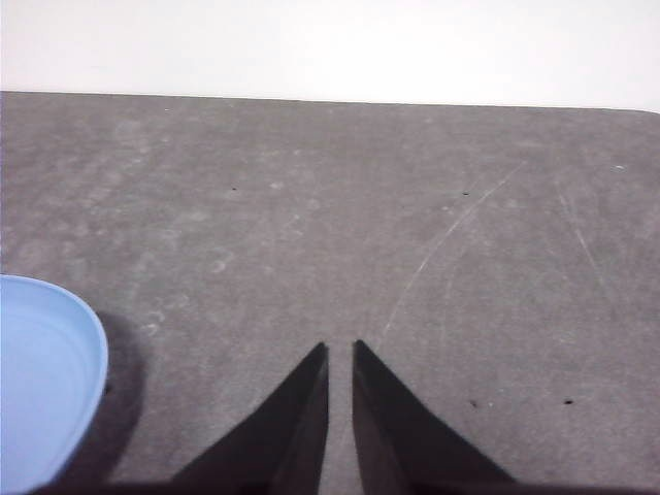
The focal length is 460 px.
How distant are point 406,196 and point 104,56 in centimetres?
48.5

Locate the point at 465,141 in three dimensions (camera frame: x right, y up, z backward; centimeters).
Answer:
(15.8, 13.0, -58.0)

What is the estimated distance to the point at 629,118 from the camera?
2.250ft

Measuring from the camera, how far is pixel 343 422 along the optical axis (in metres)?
0.24

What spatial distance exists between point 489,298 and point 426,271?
4.9 centimetres

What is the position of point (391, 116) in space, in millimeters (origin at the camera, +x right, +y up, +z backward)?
(74, 183, -652)

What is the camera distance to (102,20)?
0.62 meters

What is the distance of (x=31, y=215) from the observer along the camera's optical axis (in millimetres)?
394

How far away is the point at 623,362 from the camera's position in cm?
28.3

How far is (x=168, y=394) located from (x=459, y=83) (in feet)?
1.92

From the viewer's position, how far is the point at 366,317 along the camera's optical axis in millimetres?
307

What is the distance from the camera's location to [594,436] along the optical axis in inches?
9.43

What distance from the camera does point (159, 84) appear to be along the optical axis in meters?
0.67

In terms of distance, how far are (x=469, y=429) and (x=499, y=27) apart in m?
0.57

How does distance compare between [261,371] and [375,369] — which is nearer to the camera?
[375,369]

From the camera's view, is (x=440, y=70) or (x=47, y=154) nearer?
(x=47, y=154)

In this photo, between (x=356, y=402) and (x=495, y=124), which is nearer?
(x=356, y=402)
